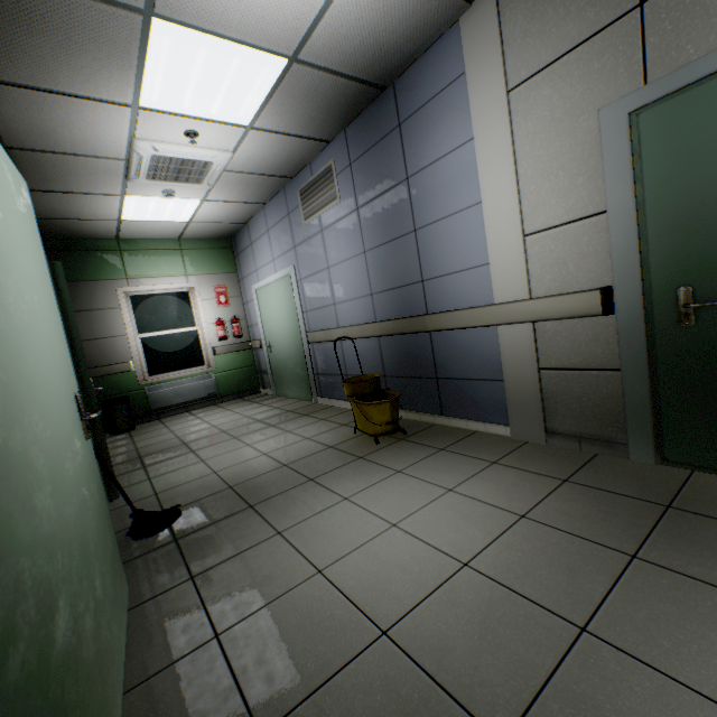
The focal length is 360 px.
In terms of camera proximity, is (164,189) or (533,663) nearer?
(533,663)

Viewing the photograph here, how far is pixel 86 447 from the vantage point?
1.61 meters

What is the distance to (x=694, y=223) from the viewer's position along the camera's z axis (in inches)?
75.2

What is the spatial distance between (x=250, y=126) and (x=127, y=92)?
3.60 ft

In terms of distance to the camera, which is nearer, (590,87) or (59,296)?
(590,87)

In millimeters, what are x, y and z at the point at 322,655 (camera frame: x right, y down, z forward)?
(-135, 1099, 1325)

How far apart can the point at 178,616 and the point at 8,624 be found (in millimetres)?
1242

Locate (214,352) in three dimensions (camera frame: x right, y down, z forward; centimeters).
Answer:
(-289, -12, 720)

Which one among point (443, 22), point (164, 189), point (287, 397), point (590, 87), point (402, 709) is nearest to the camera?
point (402, 709)

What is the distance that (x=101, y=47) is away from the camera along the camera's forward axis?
243cm

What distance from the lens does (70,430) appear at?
1.38 m

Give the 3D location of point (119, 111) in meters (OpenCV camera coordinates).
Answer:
(-2.06, -2.12, 3.08)

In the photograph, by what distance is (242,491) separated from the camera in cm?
288

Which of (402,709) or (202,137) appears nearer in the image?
(402,709)

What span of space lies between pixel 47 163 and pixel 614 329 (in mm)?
5332

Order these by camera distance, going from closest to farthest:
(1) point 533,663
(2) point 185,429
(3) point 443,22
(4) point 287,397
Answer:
(1) point 533,663 → (3) point 443,22 → (2) point 185,429 → (4) point 287,397

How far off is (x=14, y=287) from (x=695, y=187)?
3.01m

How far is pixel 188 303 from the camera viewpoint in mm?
7133

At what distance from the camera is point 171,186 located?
4.65m

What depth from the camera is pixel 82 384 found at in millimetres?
2916

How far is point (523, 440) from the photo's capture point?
2.94 metres

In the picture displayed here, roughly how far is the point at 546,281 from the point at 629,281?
0.51 meters

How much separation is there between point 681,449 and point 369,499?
1920mm
